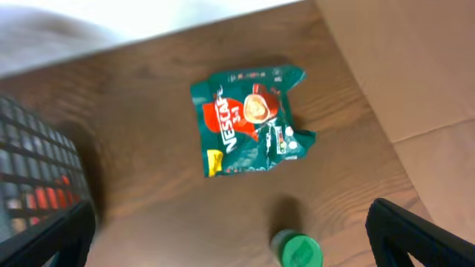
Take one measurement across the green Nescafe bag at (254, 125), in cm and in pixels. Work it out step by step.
Actual span ~ 18.9 cm
Edges: (245, 69), (262, 170)
Span in the image = sqrt((262 - 245)**2 + (170 - 69)**2) = 102 px
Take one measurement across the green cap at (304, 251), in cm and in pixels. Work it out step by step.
Actual span ~ 6.2 cm
Edges: (282, 251), (320, 251)
Span in the image = 320 - 282 = 38 px
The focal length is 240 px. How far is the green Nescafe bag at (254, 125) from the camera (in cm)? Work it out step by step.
Depth = focal length * actual span / span in the image = 240 * 18.9 / 102 = 44.5 cm
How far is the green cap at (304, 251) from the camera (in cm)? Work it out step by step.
Depth = focal length * actual span / span in the image = 240 * 6.2 / 38 = 39.2 cm
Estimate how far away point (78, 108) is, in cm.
48.9
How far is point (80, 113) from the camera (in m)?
0.49
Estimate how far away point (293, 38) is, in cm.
58.0
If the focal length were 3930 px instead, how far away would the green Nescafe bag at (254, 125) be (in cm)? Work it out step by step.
Depth = focal length * actual span / span in the image = 3930 * 18.9 / 102 = 728.2 cm
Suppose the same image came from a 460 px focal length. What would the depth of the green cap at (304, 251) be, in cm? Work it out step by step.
Depth = focal length * actual span / span in the image = 460 * 6.2 / 38 = 75.1 cm
